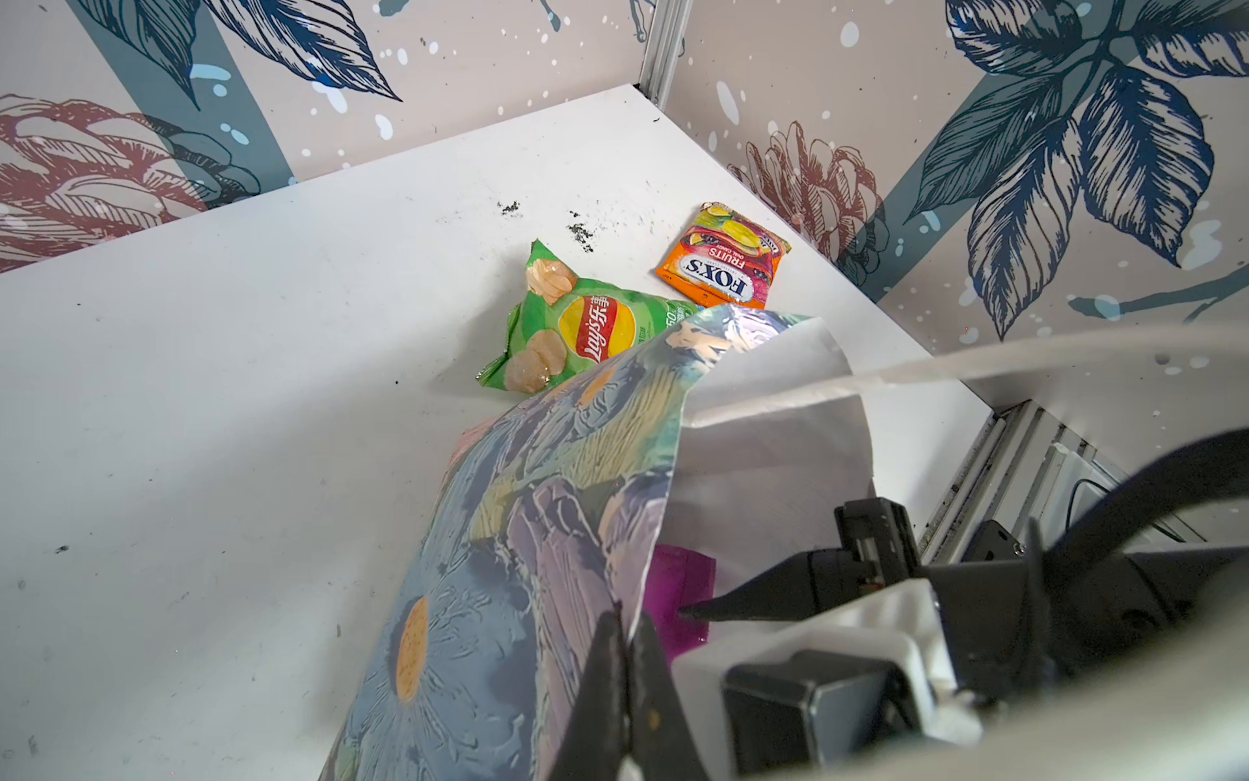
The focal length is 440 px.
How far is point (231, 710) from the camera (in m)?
0.282
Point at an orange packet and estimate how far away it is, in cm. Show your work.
Location: (722, 264)
Edges: (682, 237), (770, 288)
Size in the image = sqrt((770 - 682)^2 + (288 - 237)^2) = 102 px
Physical size: about 12.4 cm
Depth = focal length * physical size / size in the image = 440 * 12.4 / 102 = 53.5 cm
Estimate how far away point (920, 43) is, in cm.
48.1
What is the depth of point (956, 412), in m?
0.547
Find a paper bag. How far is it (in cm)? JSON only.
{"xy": [561, 489], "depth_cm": 12.7}
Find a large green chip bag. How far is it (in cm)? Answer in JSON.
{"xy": [579, 321], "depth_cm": 41.0}
